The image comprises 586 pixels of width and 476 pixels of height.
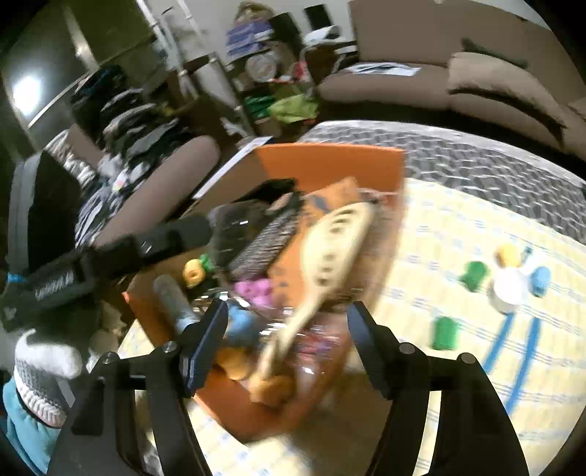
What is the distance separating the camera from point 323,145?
10.23 inches

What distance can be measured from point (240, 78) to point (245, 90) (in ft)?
0.359

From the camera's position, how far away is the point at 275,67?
1.156 meters

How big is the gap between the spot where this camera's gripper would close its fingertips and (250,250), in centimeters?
10.5

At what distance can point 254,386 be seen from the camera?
0.565ft

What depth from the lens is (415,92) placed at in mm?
610

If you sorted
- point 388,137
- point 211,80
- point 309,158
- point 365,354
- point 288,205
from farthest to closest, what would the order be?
point 211,80, point 388,137, point 309,158, point 288,205, point 365,354

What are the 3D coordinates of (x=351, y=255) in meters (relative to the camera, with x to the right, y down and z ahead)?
(0.042, 0.008, 0.144)

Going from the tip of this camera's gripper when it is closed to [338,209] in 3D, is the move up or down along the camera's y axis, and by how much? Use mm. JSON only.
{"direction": "up", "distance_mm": 68}

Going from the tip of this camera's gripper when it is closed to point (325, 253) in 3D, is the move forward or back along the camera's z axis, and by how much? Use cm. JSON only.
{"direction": "forward", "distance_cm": 5.7}

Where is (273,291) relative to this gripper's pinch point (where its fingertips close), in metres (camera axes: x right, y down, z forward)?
(-0.016, 0.015, 0.106)

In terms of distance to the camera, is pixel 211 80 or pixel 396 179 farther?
pixel 211 80

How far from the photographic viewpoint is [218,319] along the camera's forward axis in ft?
0.337

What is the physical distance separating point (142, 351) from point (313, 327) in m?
0.272

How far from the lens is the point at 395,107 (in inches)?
27.91

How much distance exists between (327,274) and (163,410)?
0.141 metres

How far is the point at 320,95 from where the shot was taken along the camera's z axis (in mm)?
892

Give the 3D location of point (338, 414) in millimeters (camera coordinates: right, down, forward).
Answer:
(45, 151, 153)

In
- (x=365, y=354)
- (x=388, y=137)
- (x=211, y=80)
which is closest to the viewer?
(x=365, y=354)

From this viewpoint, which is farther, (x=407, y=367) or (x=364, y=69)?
(x=364, y=69)

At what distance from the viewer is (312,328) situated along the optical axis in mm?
194

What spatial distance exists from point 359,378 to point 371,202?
178 mm

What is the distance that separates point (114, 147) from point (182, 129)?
312 millimetres

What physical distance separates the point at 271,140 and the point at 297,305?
84.5 cm

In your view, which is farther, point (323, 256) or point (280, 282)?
point (280, 282)

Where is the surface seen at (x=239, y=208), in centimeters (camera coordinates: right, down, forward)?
(-5.6, -4.0, 25.5)

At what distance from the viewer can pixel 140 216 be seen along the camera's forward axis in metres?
0.644
